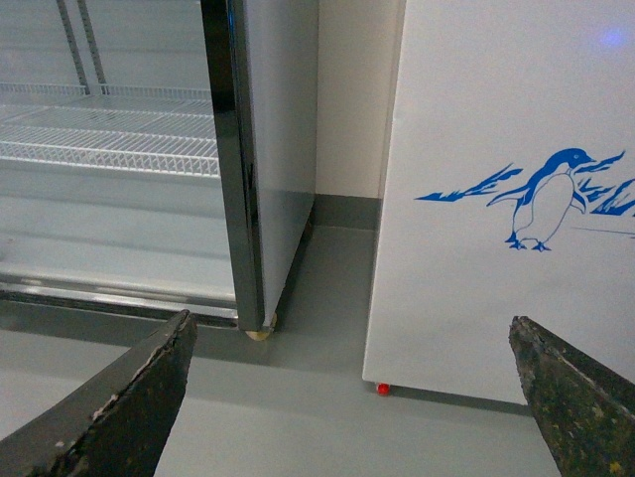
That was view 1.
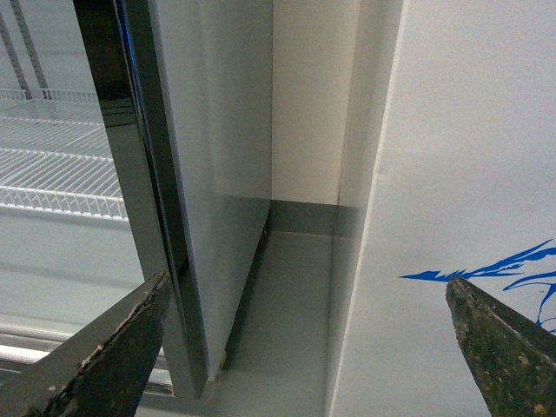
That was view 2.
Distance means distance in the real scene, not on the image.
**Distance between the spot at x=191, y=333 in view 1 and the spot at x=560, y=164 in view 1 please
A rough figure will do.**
42 cm

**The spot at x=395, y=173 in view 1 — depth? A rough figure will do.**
44 cm

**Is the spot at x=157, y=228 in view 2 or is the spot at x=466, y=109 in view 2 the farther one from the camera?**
the spot at x=157, y=228 in view 2

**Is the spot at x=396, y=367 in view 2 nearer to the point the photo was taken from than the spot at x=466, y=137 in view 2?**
no

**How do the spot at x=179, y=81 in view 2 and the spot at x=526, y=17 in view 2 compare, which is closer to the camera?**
the spot at x=526, y=17 in view 2

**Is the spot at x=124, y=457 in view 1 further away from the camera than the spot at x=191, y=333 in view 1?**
no

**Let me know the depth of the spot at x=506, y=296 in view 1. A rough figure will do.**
48 cm

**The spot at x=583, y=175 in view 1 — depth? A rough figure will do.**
40 cm

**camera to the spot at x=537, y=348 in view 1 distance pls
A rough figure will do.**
9 cm

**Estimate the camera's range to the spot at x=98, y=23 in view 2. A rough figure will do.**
22 cm

